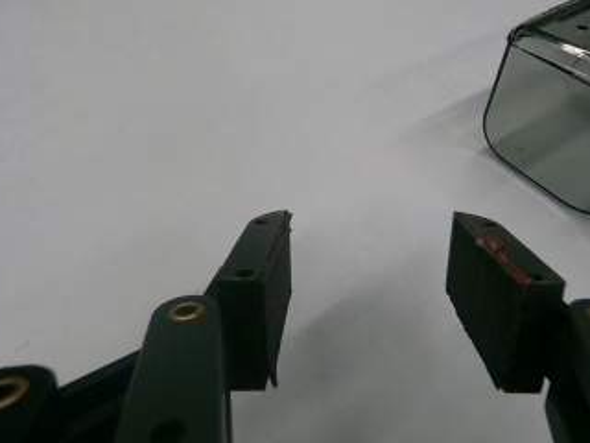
The spot at pixel <507, 69> is how far from the camera? (in cm) -> 13.4 centimetres
Tell me how far it is between the spot at pixel <507, 69> and the spot at pixel <98, 163>. (in cm) -> 15.9 centimetres
Compute the norm of the vector from the spot at pixel <30, 335> to the spot at pixel <332, 344>. (in cm) -> 8.8 centimetres
